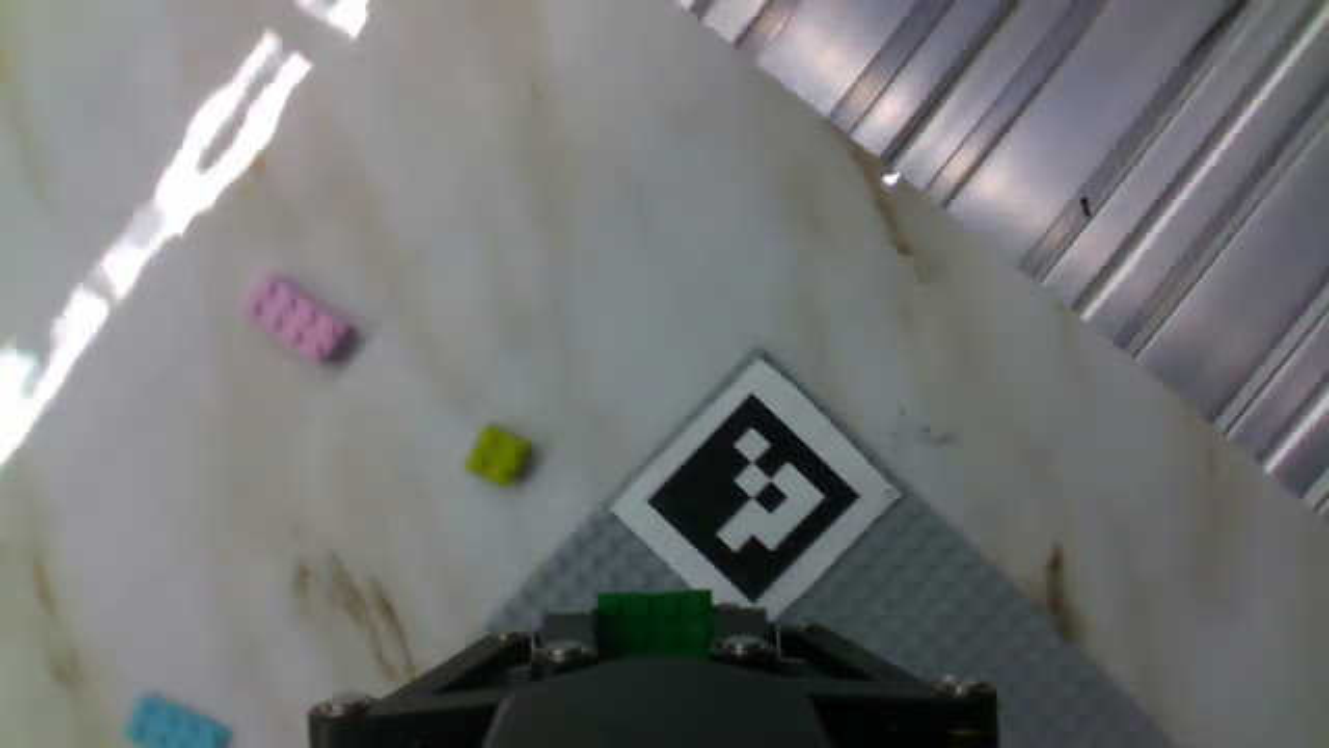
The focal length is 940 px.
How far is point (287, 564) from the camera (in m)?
0.314
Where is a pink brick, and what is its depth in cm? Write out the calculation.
Position in the image: (283, 310)
Opposite edges: (253, 291), (338, 347)
Span in the image = √((338 - 253)² + (347 - 291)²) = 102 px
True span ≈ 3.2 cm
Distance from the camera = focal length · true span / span in the image = 940 · 3.2 / 102 = 29.5 cm
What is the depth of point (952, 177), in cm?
31.0
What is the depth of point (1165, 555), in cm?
31.0
